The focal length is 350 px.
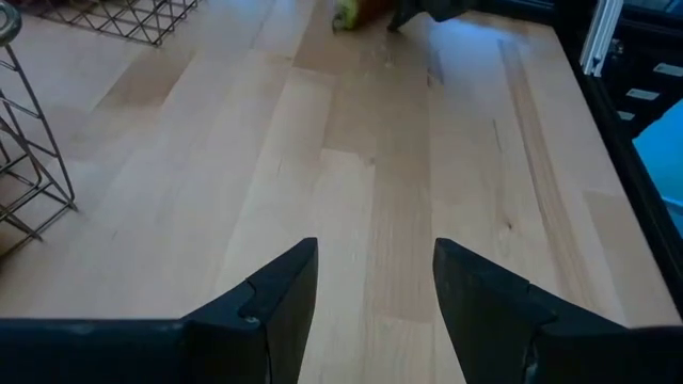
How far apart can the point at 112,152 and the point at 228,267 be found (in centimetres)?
13.6

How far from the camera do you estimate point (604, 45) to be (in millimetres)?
423

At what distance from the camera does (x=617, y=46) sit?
0.48 meters

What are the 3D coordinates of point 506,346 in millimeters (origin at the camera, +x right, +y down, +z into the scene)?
(31, 29, 65)

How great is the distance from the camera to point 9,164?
24.5 cm

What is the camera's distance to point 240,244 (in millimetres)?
238

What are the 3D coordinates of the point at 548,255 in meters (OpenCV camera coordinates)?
(0.159, 0.048, 0.269)

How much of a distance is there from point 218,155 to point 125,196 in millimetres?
72

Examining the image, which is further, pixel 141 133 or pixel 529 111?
pixel 529 111

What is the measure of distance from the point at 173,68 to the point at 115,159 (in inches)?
4.52

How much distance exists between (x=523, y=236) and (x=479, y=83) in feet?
0.63

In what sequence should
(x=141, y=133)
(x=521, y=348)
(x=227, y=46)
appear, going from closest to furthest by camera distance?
(x=521, y=348)
(x=141, y=133)
(x=227, y=46)

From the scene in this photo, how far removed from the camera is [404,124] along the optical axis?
1.078 feet

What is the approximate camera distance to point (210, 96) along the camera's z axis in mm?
313

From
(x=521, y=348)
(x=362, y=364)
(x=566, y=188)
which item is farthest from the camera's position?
(x=566, y=188)

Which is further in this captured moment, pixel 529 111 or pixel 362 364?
pixel 529 111

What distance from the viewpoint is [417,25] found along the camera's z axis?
438 millimetres

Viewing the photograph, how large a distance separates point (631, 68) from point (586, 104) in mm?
189

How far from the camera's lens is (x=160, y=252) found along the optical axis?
0.23m

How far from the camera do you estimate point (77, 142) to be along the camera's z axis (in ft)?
0.87

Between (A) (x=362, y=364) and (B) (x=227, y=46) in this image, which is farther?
(B) (x=227, y=46)

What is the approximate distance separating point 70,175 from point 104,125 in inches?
2.04

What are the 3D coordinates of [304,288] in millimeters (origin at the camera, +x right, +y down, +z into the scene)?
(-9, 20, 74)
